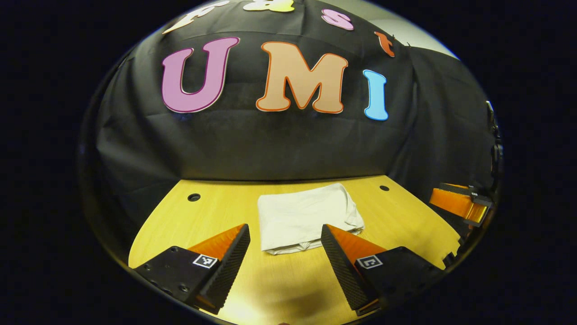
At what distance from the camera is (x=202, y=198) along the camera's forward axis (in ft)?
1.513

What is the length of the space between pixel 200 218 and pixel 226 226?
10.3 centimetres

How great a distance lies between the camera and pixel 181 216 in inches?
14.10

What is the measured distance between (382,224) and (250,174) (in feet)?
1.683

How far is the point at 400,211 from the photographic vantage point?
0.387 m

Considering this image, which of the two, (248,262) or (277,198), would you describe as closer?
(248,262)

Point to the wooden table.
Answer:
(288, 289)

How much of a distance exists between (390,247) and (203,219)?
0.553 m

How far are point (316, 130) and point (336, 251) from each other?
0.451 m

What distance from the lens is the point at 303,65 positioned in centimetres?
35.4

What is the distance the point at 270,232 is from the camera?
30.2 centimetres

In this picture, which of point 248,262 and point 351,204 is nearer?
point 248,262

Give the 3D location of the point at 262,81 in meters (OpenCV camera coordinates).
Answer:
(-0.079, -0.293, 0.367)

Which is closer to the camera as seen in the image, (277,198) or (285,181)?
(277,198)

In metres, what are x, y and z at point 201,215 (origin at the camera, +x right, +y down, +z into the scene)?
(-0.278, 0.185, 0.379)

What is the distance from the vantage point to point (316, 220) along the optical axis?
34.5cm

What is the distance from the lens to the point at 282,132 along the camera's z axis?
47.4 centimetres

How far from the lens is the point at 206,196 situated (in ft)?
1.576
